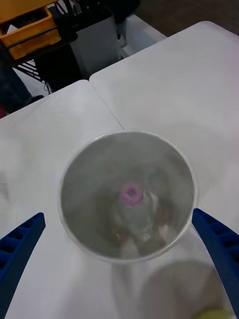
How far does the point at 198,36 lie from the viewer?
81.0 centimetres

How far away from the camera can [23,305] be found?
0.43 meters

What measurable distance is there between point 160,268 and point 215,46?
2.679 feet

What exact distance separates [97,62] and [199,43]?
0.72m

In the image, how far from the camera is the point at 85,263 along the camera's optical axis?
455 millimetres

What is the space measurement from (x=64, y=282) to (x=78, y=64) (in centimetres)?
119.6

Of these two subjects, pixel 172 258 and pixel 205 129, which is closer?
pixel 172 258

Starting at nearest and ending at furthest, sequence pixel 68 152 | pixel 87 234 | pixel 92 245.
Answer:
pixel 92 245 → pixel 87 234 → pixel 68 152

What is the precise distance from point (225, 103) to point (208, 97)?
57 mm

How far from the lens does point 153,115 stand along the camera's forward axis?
2.119 ft

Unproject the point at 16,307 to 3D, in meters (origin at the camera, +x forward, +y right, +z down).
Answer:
(0.431, -0.224, 0.325)

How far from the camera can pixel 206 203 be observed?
1.559ft

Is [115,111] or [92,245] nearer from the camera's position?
[92,245]

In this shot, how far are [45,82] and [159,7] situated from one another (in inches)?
74.95

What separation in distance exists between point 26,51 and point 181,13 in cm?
198.3

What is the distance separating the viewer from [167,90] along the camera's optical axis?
27.22 inches

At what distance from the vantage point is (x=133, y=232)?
0.43m

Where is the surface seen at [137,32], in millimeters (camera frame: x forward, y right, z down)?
(1849, 194, -1226)

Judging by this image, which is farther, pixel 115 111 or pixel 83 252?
pixel 115 111

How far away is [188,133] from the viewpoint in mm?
585

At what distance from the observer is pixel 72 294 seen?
0.43m

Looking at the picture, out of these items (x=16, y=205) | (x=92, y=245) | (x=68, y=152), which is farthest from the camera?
(x=68, y=152)

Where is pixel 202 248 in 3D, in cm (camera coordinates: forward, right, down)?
(43.0, 18.9, 19.3)
